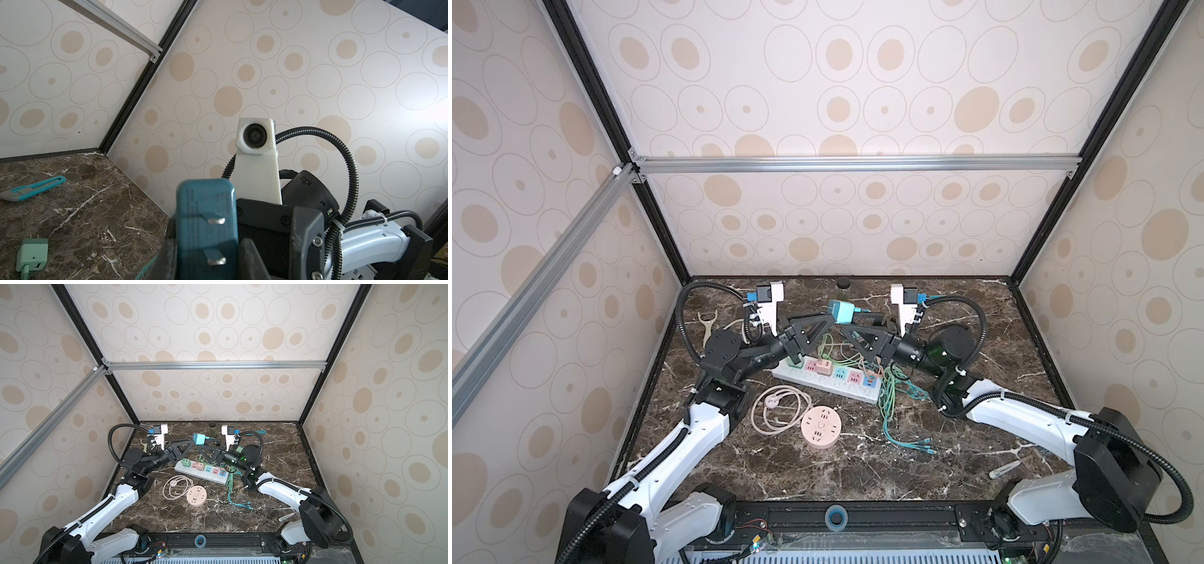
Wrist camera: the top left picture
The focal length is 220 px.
Checking the teal charger at (206, 212) against pixel (226, 12), the farther from the camera turns out to be pixel (226, 12).
Relative to the camera, pixel (375, 152) sits at a depth of 71.8 centimetres.
The z-distance from the camera to pixel (228, 152) is 79.6 centimetres.
The photo places pixel (146, 203) at a depth of 74.1 centimetres.
The nearer to the camera, of pixel (274, 186) and pixel (214, 85), is pixel (274, 186).
